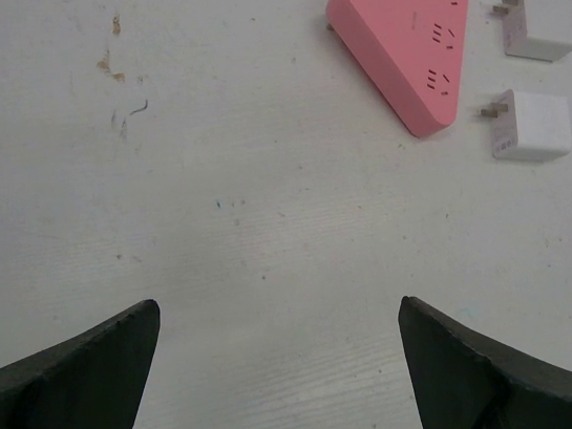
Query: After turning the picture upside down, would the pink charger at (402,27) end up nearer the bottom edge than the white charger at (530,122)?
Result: Yes
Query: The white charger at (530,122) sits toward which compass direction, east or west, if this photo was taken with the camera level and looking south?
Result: West
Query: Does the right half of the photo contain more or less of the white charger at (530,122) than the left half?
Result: More
